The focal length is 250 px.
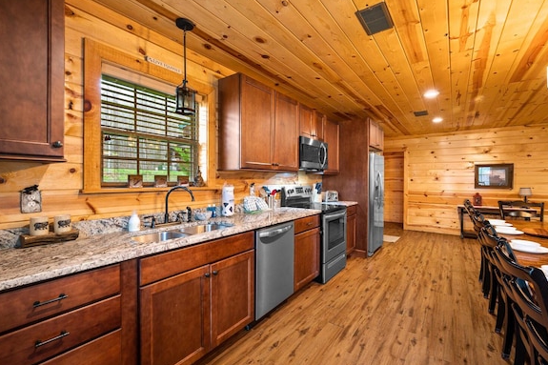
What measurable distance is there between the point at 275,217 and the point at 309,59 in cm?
160

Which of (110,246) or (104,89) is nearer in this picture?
(110,246)

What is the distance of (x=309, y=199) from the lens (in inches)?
158

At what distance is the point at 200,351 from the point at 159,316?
0.47 meters

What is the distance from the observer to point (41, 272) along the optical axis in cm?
107

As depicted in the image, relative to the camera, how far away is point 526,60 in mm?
2431

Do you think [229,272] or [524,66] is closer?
[229,272]

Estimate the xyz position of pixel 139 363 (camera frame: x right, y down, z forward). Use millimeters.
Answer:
(-733, 988, 1422)

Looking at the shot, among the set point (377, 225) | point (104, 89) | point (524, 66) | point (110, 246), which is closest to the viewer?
point (110, 246)

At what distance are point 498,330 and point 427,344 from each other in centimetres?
71

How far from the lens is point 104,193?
182 centimetres

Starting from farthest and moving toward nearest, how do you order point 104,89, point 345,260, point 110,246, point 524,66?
point 345,260 → point 524,66 → point 104,89 → point 110,246

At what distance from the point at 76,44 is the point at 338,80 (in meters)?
2.48

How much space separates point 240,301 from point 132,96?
1862 mm

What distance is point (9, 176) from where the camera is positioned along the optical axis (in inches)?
57.2

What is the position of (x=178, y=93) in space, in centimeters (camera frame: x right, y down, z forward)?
(-76, -71, 202)

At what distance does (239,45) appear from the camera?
7.38 ft

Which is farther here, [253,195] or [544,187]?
[544,187]

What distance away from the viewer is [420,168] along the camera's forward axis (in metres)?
6.34

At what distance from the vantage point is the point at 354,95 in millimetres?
3485

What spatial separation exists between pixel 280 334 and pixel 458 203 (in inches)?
224

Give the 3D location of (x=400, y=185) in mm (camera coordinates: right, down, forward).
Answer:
(3509, 70, 6964)

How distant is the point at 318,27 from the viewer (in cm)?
195
